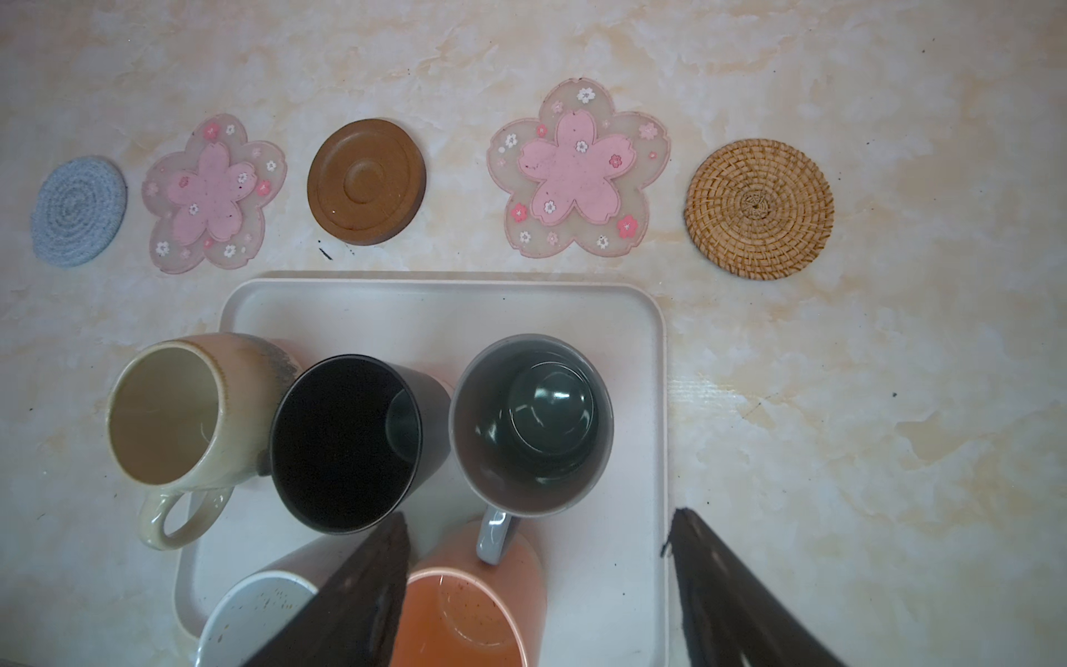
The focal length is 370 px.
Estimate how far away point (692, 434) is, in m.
0.274
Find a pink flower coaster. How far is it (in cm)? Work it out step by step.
Location: (576, 160)
Endpoints: (488, 168), (664, 167)
Size in the image = √((664 - 488)² + (168 - 167)²) = 176 px
Actual size ≈ 14.9 cm
Depth = focal length · actual size / size in the image = 370 · 14.9 / 176 = 31.3 cm
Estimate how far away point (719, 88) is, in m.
0.314
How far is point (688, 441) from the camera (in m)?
0.274
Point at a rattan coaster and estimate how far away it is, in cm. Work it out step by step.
Location: (761, 200)
Endpoints: (727, 270), (792, 147)
Size in the image = √((792 - 727)² + (270 - 147)²) = 139 px
Actual size ≈ 10.7 cm
Depth = focal length · actual size / size in the image = 370 · 10.7 / 139 = 28.5 cm
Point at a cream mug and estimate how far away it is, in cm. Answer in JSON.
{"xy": [198, 392], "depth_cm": 26.8}
